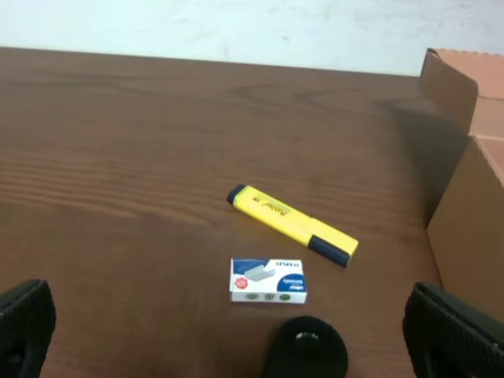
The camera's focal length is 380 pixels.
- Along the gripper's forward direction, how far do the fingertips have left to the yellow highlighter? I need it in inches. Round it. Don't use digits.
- Seven inches.
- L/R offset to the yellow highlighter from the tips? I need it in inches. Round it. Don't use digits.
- Right three inches.
